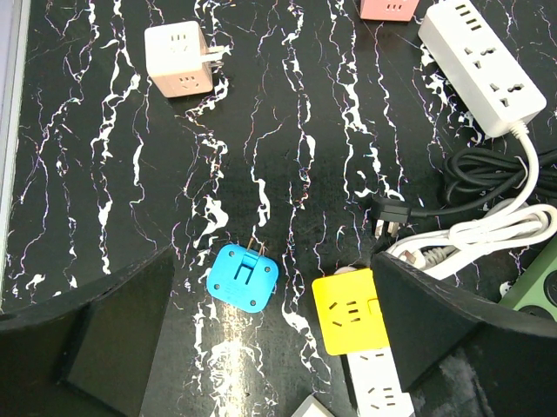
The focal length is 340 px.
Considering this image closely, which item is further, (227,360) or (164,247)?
(164,247)

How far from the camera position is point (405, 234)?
35.5 cm

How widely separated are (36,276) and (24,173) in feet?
0.401

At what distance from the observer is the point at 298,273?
0.353 m

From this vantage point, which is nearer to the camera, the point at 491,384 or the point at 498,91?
the point at 491,384

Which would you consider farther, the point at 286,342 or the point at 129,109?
the point at 129,109

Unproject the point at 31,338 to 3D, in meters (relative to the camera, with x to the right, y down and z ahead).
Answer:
(-0.046, 0.023, 0.062)

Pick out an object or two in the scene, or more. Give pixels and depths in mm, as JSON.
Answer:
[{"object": "yellow cube", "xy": [351, 314], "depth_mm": 258}, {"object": "blue cube", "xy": [242, 276], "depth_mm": 339}]

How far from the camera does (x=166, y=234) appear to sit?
36.8cm

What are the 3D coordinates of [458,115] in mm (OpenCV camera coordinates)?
(199, -108, 376)

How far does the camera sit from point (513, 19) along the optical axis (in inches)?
15.51

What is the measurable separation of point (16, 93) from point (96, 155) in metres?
0.137

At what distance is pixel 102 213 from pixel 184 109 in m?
0.150

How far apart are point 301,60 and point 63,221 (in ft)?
1.080

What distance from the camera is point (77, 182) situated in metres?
0.384

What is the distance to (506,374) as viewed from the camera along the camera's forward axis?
0.208ft

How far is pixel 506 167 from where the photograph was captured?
337 millimetres

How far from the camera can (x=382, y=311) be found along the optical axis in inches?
5.35
